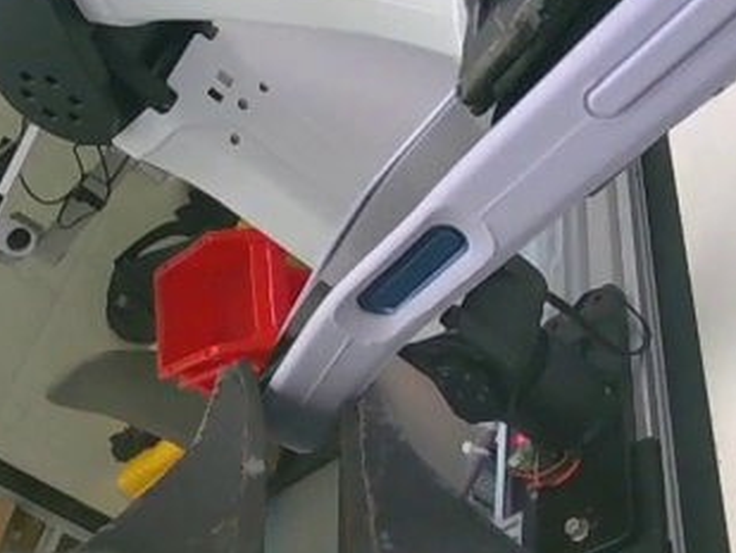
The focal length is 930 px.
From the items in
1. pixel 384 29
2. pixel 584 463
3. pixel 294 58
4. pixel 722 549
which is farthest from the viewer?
pixel 294 58

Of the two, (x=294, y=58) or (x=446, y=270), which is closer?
(x=446, y=270)

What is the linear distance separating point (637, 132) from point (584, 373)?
1.616 feet

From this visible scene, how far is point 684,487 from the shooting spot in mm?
505

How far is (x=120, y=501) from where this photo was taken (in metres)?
2.899

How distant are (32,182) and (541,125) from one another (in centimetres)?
91.9

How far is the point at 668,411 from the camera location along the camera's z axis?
55.2cm

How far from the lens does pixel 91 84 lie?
15.49 inches

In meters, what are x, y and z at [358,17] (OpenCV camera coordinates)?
(-0.004, -0.091, 0.329)

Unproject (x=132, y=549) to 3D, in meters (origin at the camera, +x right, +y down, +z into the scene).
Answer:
(-0.020, 0.023, 0.079)

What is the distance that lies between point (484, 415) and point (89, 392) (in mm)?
1802

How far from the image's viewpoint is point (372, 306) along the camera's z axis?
12.4 centimetres

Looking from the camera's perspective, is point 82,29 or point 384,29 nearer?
point 384,29

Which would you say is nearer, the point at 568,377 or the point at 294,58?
the point at 568,377

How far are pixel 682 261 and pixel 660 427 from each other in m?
0.125

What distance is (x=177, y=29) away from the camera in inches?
16.69

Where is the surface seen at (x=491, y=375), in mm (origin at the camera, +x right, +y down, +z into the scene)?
(70, 56, 533)

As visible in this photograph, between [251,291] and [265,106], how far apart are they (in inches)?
18.67

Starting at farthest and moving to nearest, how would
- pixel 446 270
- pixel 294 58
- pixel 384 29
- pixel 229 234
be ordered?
pixel 229 234 → pixel 294 58 → pixel 384 29 → pixel 446 270

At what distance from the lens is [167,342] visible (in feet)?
3.211

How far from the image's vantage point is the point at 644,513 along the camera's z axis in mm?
512

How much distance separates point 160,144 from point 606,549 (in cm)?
32.0

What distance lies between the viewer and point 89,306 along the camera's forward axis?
10.343 ft
